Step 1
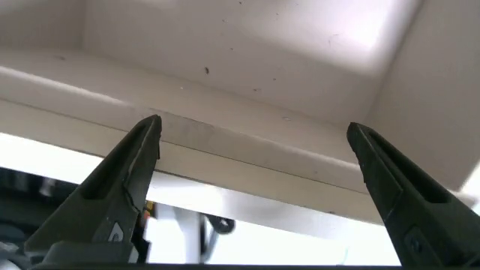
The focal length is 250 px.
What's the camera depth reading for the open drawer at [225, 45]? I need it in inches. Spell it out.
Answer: Eleven inches.
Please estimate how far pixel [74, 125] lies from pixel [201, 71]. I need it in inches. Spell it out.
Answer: Six inches.
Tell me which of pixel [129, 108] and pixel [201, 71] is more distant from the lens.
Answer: Pixel [201, 71].
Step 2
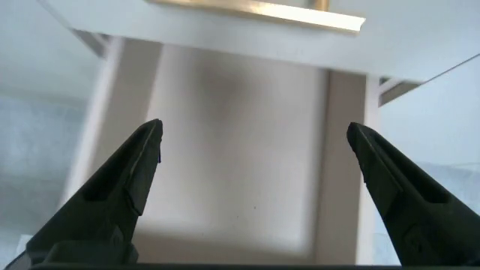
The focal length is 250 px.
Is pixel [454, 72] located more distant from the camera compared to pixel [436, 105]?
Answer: No.
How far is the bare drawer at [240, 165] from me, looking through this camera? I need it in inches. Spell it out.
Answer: Seventeen inches.
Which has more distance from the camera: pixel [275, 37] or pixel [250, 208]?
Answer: Pixel [250, 208].
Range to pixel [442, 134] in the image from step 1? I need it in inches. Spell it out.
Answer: Eight inches.
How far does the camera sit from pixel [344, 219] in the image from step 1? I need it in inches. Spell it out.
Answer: Six inches.
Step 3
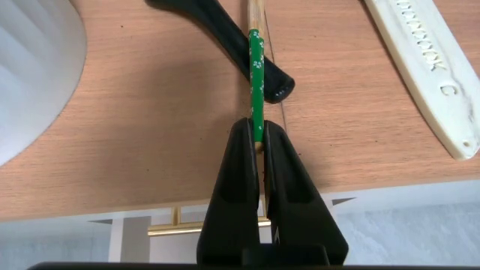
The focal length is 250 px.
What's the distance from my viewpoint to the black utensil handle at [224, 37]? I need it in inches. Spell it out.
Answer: Seven inches.
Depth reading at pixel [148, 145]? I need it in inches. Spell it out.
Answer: Six inches.
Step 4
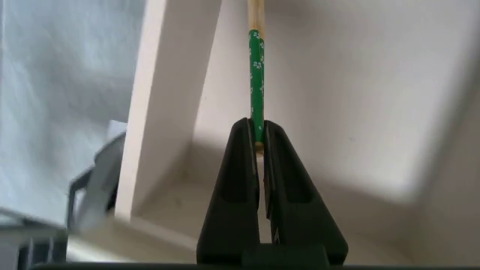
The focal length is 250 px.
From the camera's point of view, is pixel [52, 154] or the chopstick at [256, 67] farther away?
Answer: Pixel [52, 154].
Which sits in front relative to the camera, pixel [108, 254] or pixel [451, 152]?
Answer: Pixel [108, 254].
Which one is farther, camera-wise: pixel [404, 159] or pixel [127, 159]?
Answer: Pixel [404, 159].
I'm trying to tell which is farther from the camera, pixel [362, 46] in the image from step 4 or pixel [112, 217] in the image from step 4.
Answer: Pixel [362, 46] in the image from step 4.
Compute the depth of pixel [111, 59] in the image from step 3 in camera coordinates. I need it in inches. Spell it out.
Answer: Seven inches.
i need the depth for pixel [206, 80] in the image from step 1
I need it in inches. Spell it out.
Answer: Eleven inches.
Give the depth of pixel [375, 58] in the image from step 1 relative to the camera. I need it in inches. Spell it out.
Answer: Eleven inches.
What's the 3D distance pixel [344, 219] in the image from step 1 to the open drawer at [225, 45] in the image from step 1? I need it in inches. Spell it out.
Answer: Eight inches.
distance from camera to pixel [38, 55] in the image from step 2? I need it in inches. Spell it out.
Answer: Fourteen inches.
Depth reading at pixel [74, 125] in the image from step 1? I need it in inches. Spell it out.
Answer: Six inches.
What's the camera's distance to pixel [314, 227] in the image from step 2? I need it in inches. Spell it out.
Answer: Sixteen inches.
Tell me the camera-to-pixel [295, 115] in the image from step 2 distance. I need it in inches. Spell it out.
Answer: Eighteen inches.
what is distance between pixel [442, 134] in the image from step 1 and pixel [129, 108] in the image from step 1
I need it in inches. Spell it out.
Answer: Nine inches.
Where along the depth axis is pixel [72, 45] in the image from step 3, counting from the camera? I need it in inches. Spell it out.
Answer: Six inches.
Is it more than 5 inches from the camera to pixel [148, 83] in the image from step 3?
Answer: Yes.
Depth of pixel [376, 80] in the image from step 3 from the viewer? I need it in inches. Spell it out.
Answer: Eight inches.
